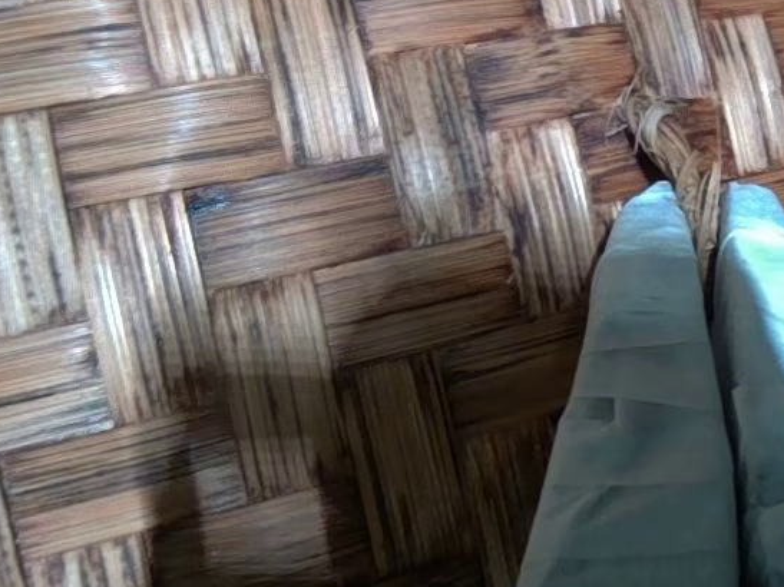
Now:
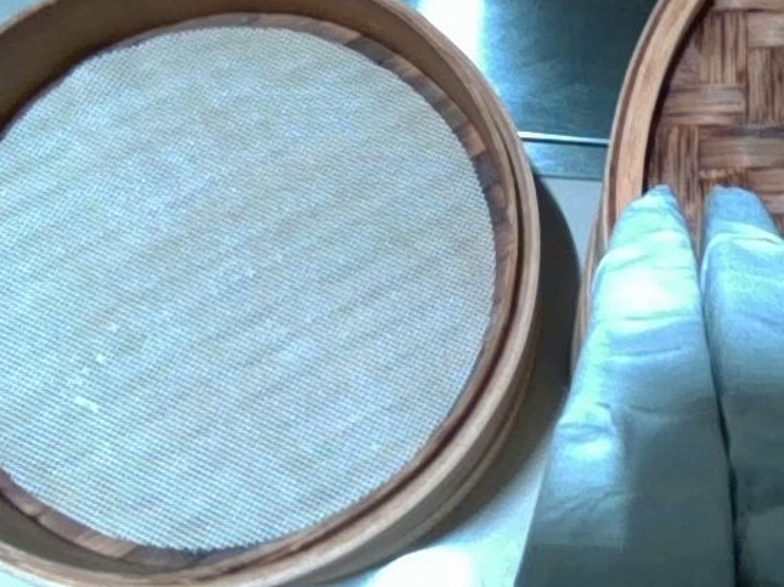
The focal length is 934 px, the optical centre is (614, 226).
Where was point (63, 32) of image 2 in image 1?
hidden
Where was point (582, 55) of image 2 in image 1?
hidden
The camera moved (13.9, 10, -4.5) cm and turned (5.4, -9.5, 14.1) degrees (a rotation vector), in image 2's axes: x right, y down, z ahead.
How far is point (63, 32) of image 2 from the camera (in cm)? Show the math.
Same point in image 1: hidden, so can't triangulate
Depth by eye ≈ 39.8 cm
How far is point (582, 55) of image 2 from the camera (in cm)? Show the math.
Same point in image 1: hidden, so can't triangulate
Depth by eye ≈ 53.6 cm
